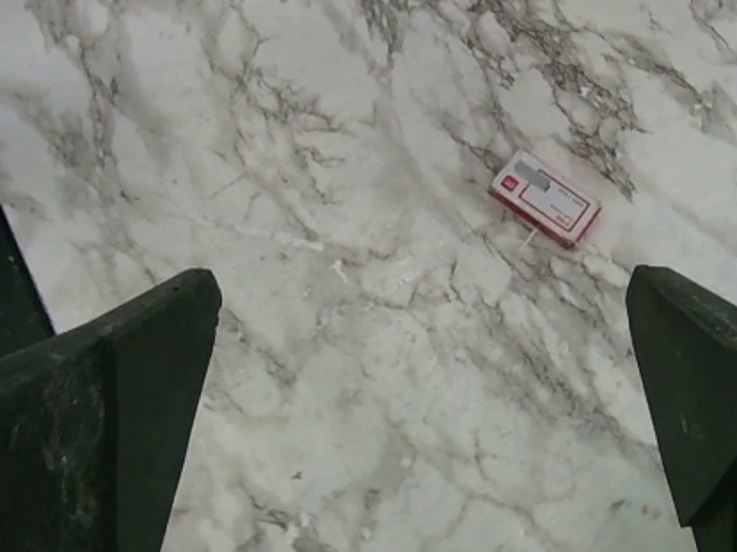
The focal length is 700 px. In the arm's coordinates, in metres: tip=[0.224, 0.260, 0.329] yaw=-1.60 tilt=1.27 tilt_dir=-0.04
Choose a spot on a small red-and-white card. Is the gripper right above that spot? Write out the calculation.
Small red-and-white card: pixel (546, 201)
Spot straight below the gripper: (420, 411)
Offset right in the picture ≈ 0.085 m
Offset up in the picture ≈ 0.135 m
Picture right, in the arm's axes = (cos(yaw), sin(yaw)) = (cos(-1.60), sin(-1.60)) = (-0.029, -1.000)
Picture up, in the arm's axes = (-sin(yaw), cos(yaw)) = (1.000, -0.029)
Move = offset right × picture right + offset up × picture up = 0.085 × (-0.029, -1.000) + 0.135 × (1.000, -0.029) = (0.133, -0.089) m
Target = tip + move = (0.224, 0.260) + (0.133, -0.089) = (0.357, 0.171) m
Distance to move = √(0.133² + (-0.089)²) = 0.160 m
Lined up (within 0.02 m)? 0.160 ≥ 0.02, so no
